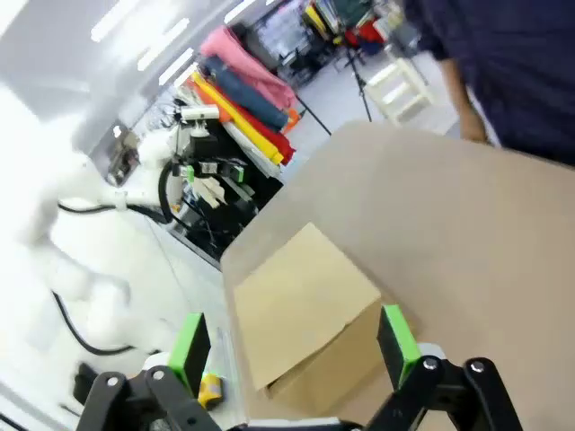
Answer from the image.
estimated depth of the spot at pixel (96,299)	74.7 cm
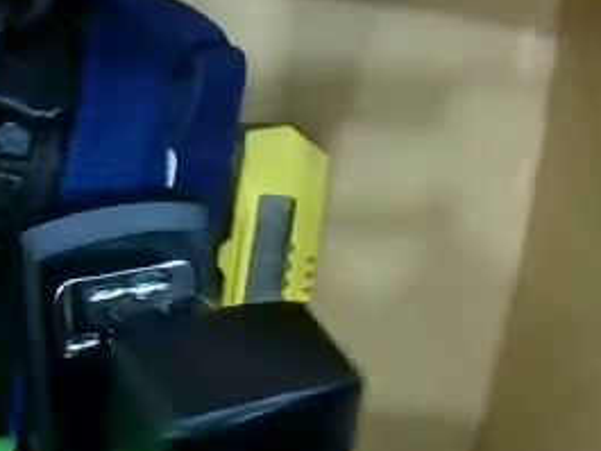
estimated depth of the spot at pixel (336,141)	21.7 cm
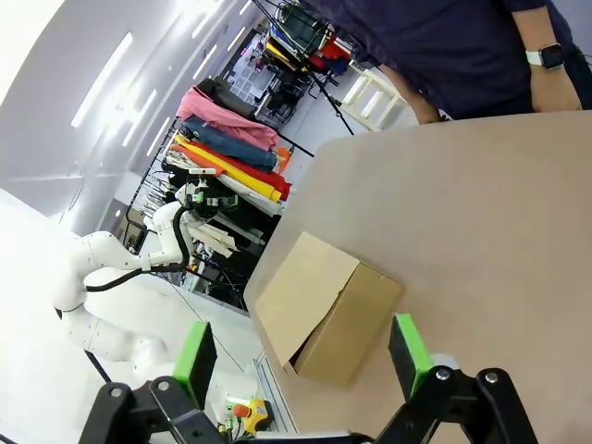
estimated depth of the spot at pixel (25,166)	219.8 cm
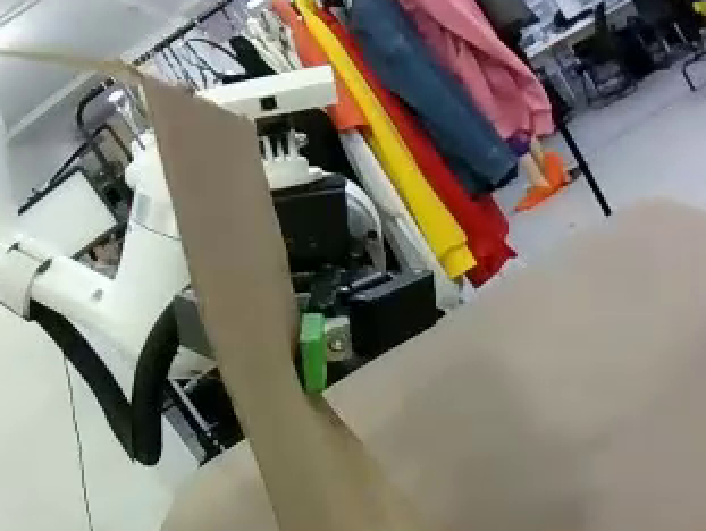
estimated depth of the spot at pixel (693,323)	51.8 cm
